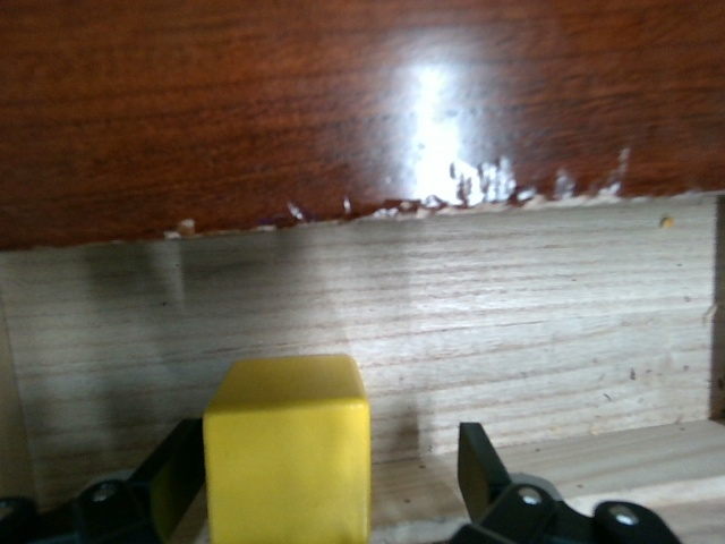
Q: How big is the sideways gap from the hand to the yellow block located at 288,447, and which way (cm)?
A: left 1.2
